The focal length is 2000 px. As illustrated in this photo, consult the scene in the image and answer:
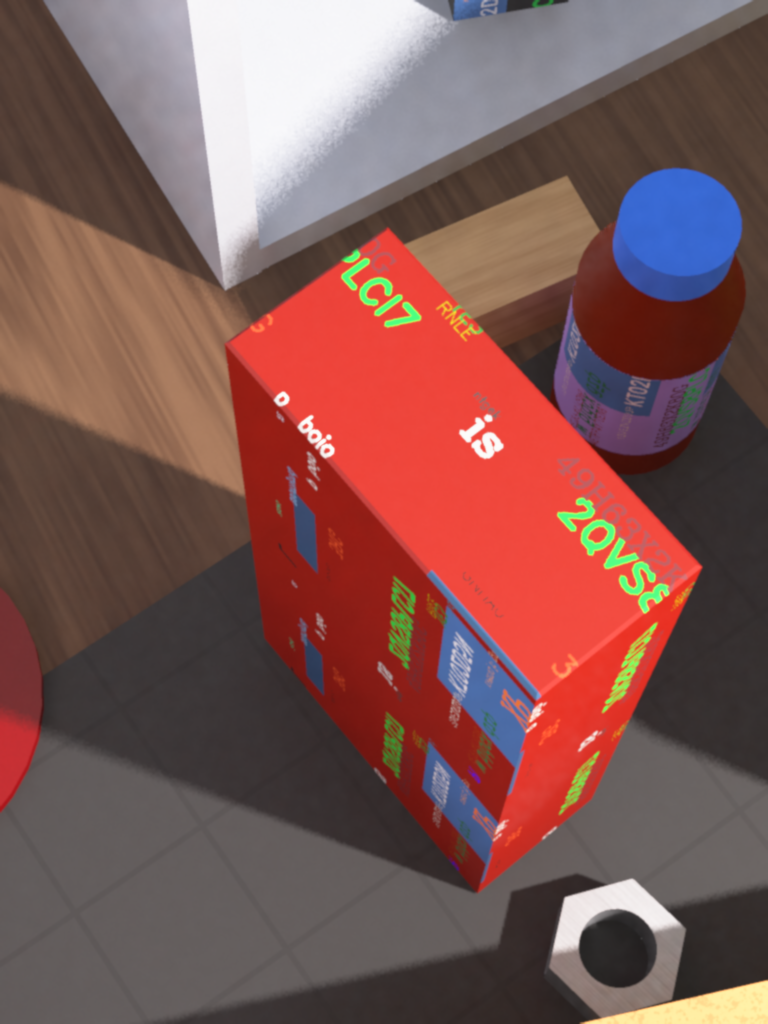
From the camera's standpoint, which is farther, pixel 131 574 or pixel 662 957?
pixel 131 574

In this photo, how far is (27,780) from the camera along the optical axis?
545 millimetres

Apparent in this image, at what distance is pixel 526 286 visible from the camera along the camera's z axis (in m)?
0.571

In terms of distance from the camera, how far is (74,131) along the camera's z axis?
62.1cm

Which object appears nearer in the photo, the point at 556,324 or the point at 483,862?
the point at 483,862

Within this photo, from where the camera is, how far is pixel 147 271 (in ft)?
1.980

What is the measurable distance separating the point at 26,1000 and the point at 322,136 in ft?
0.876

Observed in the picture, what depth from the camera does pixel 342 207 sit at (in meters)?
0.598

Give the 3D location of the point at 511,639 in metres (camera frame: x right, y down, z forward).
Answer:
(0.023, 0.023, 0.365)

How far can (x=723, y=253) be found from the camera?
1.590 ft

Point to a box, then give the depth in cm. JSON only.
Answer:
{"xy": [444, 555], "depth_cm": 37.0}

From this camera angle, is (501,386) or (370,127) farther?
(370,127)

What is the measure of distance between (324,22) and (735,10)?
129mm

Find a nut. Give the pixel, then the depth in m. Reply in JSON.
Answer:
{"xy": [633, 914], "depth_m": 0.519}

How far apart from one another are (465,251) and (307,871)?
0.181 m

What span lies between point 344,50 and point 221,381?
114mm

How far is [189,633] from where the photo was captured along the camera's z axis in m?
0.561

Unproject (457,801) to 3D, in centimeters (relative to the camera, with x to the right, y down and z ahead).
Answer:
(1.8, 6.9, 47.8)

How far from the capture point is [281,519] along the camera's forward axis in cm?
44.4
